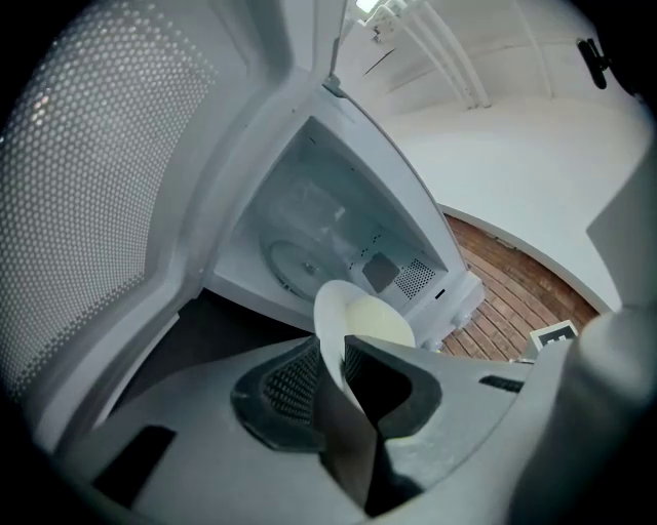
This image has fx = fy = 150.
### Work out how far the surface at (259, 345) is from the camera's viewpoint. A rough figure will do.
About 16 centimetres.

### Work out how far the surface at (412, 277) is from the camera's viewpoint. A rough figure will do.
About 27 centimetres.

### Work out how far the surface at (299, 184) is from the camera's viewpoint. A rough figure will do.
About 36 centimetres.

